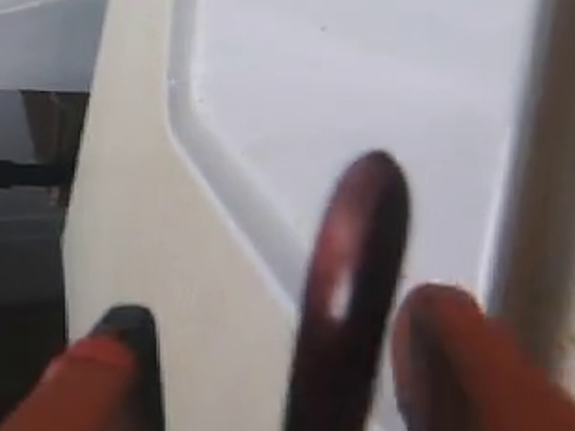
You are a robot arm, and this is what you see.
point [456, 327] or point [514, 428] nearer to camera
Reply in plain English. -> Point [514, 428] is nearer.
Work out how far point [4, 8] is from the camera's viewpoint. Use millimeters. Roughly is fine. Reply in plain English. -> I'd say 777 millimeters.
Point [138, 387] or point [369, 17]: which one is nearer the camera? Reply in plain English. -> That would be point [138, 387].
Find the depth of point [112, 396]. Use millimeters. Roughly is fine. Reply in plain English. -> About 94 millimeters.
